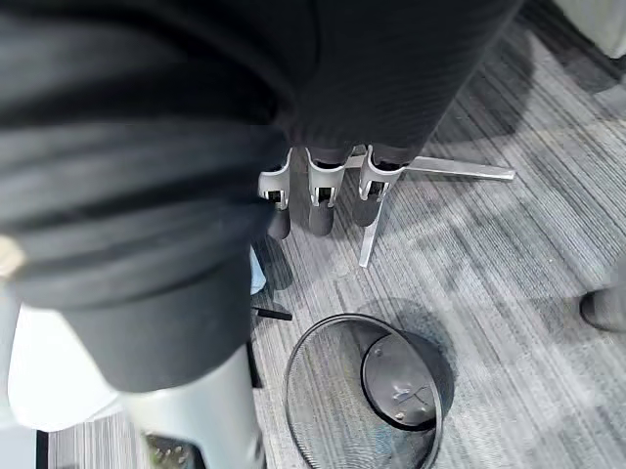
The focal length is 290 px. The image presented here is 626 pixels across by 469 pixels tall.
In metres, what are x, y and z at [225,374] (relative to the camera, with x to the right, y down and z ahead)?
(-0.017, 0.027, 0.063)

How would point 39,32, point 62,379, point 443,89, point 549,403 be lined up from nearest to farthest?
point 39,32 → point 443,89 → point 549,403 → point 62,379

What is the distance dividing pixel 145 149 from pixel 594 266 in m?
0.62

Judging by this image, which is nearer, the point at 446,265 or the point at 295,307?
the point at 446,265

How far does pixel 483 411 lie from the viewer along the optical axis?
492 millimetres

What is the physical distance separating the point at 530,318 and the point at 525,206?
191 mm

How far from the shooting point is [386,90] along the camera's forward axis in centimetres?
6.3

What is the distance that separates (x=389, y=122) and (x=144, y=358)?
0.08 m

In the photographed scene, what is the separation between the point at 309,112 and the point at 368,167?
0.06m

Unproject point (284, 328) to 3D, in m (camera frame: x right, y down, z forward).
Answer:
(-0.052, 0.215, 0.770)

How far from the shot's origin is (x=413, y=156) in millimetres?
109

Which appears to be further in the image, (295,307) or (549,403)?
(295,307)

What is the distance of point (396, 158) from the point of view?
10.9 centimetres

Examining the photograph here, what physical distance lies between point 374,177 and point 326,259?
604 mm

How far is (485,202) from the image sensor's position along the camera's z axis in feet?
1.81

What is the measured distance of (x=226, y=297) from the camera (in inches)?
2.41

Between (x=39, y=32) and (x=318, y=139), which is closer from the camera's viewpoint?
(x=39, y=32)

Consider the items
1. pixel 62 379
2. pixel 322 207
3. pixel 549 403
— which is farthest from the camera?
pixel 62 379

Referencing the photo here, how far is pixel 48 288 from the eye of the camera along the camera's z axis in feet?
0.15

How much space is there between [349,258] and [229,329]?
2.101 feet

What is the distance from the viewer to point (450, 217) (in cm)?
58.1

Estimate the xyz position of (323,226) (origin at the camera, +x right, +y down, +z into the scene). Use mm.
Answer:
(12, -13, 182)

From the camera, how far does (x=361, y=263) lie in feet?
2.19
